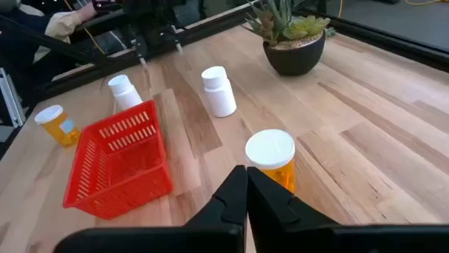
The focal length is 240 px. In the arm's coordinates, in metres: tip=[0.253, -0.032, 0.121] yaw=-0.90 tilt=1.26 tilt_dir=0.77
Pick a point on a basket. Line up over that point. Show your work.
Basket: at (134, 163)
Going straight down, the gripper lands: below the picture
Error right in the picture ≈ -0.186 m
Error up in the picture ≈ 0.168 m
Picture right, in the arm's axes = (cos(yaw), sin(yaw)) = (cos(-0.90), sin(-0.90)) = (0.622, -0.783)
Picture up, in the arm's axes = (-sin(yaw), cos(yaw)) = (0.783, 0.622)
Move = error right · picture right + error up · picture up = -0.186 · (0.622, -0.783) + 0.168 · (0.783, 0.622) = (0.016, 0.250) m
Target = tip + move = (0.253, -0.032) + (0.016, 0.250) = (0.269, 0.218) m
Length of the move = √(0.016² + 0.250²) = 0.251 m
Lined up to begin with (within 0.02 m)? 0.251 ≥ 0.02, so no
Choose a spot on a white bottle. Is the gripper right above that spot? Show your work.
White bottle: at (126, 95)
Going straight down, the gripper lands: below the picture
Error right in the picture ≈ -0.221 m
Error up in the picture ≈ 0.301 m
Picture right, in the arm's axes = (cos(yaw), sin(yaw)) = (cos(-0.90), sin(-0.90)) = (0.622, -0.783)
Picture up, in the arm's axes = (-sin(yaw), cos(yaw)) = (0.783, 0.622)
Move = error right · picture right + error up · picture up = -0.221 · (0.622, -0.783) + 0.301 · (0.783, 0.622) = (0.098, 0.360) m
Target = tip + move = (0.253, -0.032) + (0.098, 0.360) = (0.351, 0.328) m
Length of the move = √(0.098² + 0.360²) = 0.373 m
Lined up (within 0.02 m)? 0.373 ≥ 0.02, so no
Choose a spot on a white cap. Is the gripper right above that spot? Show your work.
White cap: at (270, 149)
Going straight down, the gripper lands: below the picture
Error right in the picture ≈ 0.010 m
Error up in the picture ≈ 0.085 m
Picture right, in the arm's axes = (cos(yaw), sin(yaw)) = (cos(-0.90), sin(-0.90)) = (0.622, -0.783)
Picture up, in the arm's axes = (-sin(yaw), cos(yaw)) = (0.783, 0.622)
Move = error right · picture right + error up · picture up = 0.010 · (0.622, -0.783) + 0.085 · (0.783, 0.622) = (0.073, 0.045) m
Target = tip + move = (0.253, -0.032) + (0.073, 0.045) = (0.326, 0.013) m
Length of the move = √(0.073² + 0.045²) = 0.086 m
Lined up (within 0.02 m)? 0.086 ≥ 0.02, so no
